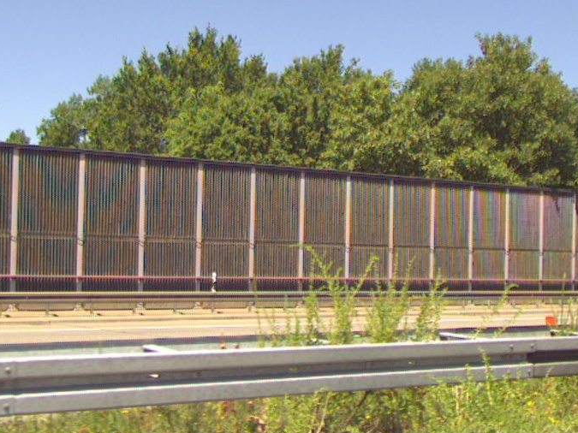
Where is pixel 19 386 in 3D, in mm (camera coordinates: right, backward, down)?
(-1461, -4436, 882)

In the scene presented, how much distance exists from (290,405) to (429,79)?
1376 inches

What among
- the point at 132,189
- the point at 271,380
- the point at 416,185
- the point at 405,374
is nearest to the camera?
the point at 271,380

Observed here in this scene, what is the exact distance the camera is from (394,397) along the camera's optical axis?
686cm

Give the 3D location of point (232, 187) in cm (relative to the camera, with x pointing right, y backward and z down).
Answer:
(-190, -2792, -90)

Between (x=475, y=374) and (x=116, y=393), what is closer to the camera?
(x=116, y=393)

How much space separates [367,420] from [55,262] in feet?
64.7

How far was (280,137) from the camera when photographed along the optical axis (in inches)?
1707

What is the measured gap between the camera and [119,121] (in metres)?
66.0

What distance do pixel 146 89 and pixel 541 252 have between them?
125 feet

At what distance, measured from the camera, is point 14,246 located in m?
23.8

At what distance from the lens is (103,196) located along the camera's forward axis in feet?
83.2

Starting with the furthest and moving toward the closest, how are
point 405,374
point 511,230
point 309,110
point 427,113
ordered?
point 309,110, point 427,113, point 511,230, point 405,374

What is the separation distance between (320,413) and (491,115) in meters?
33.4

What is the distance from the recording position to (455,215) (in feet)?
110

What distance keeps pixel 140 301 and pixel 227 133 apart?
1965 cm

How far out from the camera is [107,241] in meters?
25.4

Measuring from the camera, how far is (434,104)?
132 feet

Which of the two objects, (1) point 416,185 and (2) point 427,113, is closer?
(1) point 416,185

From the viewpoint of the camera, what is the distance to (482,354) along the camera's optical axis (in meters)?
6.19

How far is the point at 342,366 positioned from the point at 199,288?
20.2 metres

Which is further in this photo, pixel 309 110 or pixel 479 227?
pixel 309 110

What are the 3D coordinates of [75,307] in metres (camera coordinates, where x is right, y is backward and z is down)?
(-6.24, -24.11, 2.56)
